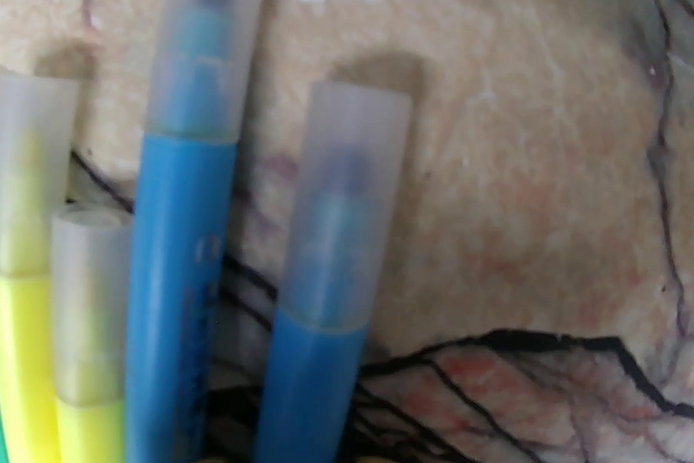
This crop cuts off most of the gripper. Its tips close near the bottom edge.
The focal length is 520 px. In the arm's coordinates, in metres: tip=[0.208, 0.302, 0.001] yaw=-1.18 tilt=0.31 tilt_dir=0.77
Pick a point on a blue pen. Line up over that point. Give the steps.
Blue pen: pixel (313, 340)
Going straight down, the gripper lands at: (307, 440)
Error right in the image ~ 0.002 m
Error up in the image ~ 0.027 m
Image right, in the arm's axes = (cos(yaw), sin(yaw)) = (cos(-1.18), sin(-1.18)) = (0.381, -0.925)
Image up, in the arm's axes = (-sin(yaw), cos(yaw)) = (0.925, 0.381)
Move = error right * image right + error up * image up = 0.002 * (0.381, -0.925) + 0.027 * (0.925, 0.381) = (0.026, 0.008) m
Target = tip + move = (0.208, 0.302) + (0.026, 0.008) = (0.234, 0.310) m
Length of the move = sqrt(0.026**2 + 0.008**2) = 0.027 m
Lined up before the move (within 0.02 m)? 0.027 >= 0.02, so no
